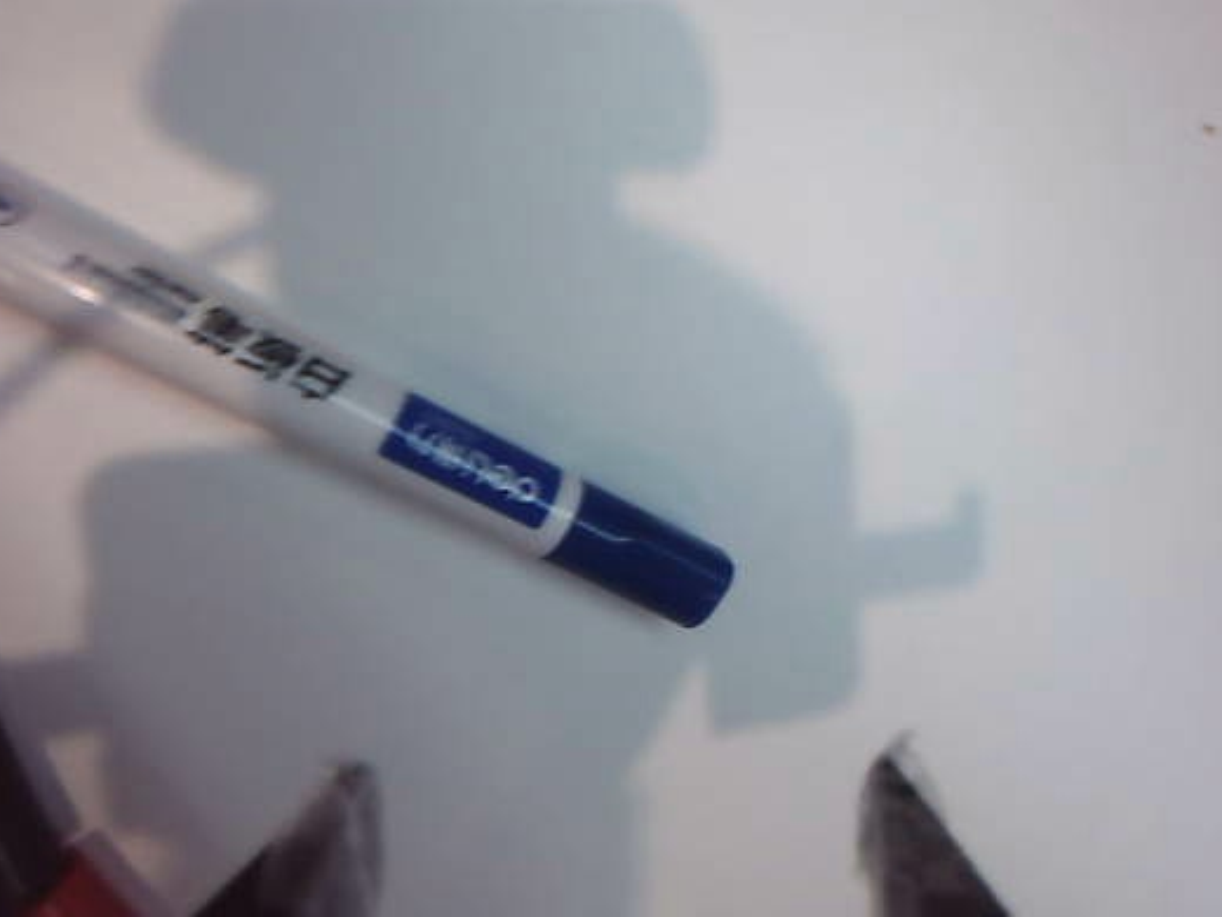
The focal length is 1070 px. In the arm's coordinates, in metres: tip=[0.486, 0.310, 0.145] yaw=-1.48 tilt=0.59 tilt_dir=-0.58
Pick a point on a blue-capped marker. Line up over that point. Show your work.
Blue-capped marker: at (365, 405)
Spot straight below the gripper: (484, 536)
Offset right in the image ≈ -0.018 m
Offset up in the image ≈ 0.022 m
Image right, in the arm's axes = (cos(yaw), sin(yaw)) = (cos(-1.48), sin(-1.48)) = (0.091, -0.996)
Image up, in the arm's axes = (-sin(yaw), cos(yaw)) = (0.996, 0.091)
Move = offset right × image right + offset up × image up = -0.018 × (0.091, -0.996) + 0.022 × (0.996, 0.091) = (0.020, 0.020) m
Goal = tip + move = (0.486, 0.310) + (0.020, 0.020) = (0.506, 0.330) m
Length of the move = √(0.020² + 0.020²) = 0.028 m
Lined up already (within 0.02 m)? 0.028 ≥ 0.02, so no
